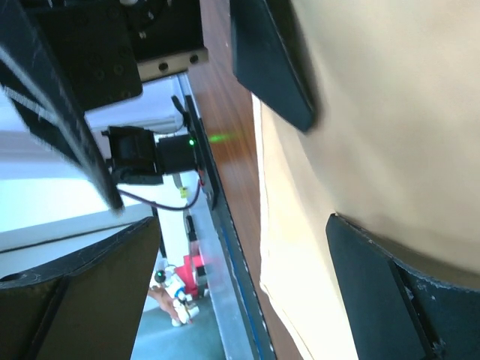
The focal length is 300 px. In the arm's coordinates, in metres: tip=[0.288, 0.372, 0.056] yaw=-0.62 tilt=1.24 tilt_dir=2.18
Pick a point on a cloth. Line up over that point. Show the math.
Cloth: pixel (388, 159)
Where the gripper would land: (318, 202)
Error right in the picture: about 0.040 m
Error up in the picture: about 0.046 m
Picture right, in the arm's axes = (cos(yaw), sin(yaw)) = (cos(-0.62), sin(-0.62)) = (0.814, -0.581)
Picture up, in the arm's axes = (-sin(yaw), cos(yaw)) = (0.581, 0.814)
Move = error right * picture right + error up * picture up = 0.040 * (0.814, -0.581) + 0.046 * (0.581, 0.814) = (0.059, 0.014) m
Goal = tip + move = (0.288, 0.372) + (0.059, 0.014) = (0.347, 0.386) m
Distance to move = sqrt(0.059^2 + 0.014^2) = 0.061 m
Lined up before moving (within 0.02 m)? 0.061 >= 0.02, so no
